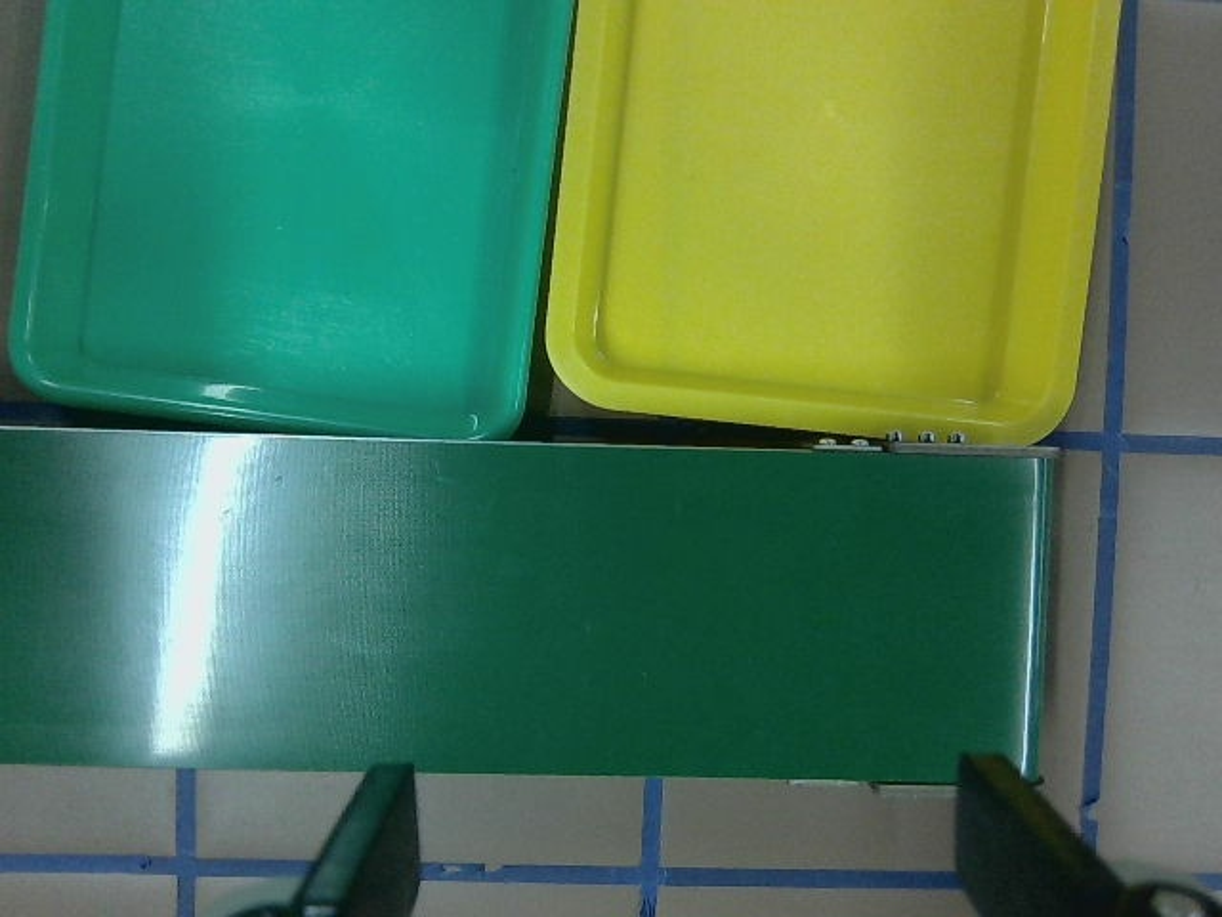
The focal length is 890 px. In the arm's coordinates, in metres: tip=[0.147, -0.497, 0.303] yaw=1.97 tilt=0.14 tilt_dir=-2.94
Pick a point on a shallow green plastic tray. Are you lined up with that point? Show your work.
Shallow green plastic tray: at (287, 195)
Spot straight below the gripper: (630, 601)
Gap right in the picture ≈ -0.169 m
Gap up in the picture ≈ 0.202 m
Picture right, in the arm's axes = (cos(yaw), sin(yaw)) = (cos(1.97), sin(1.97)) = (-0.389, 0.921)
Picture up, in the arm's axes = (-sin(yaw), cos(yaw)) = (-0.921, -0.389)
Move = gap right · picture right + gap up · picture up = -0.169 · (-0.389, 0.921) + 0.202 · (-0.921, -0.389) = (-0.120, -0.234) m
Target = tip + move = (0.147, -0.497) + (-0.120, -0.234) = (0.027, -0.731) m
Distance to move = √((-0.120)² + (-0.234)²) = 0.263 m
Lined up (within 0.02 m)? 0.263 ≥ 0.02, so no
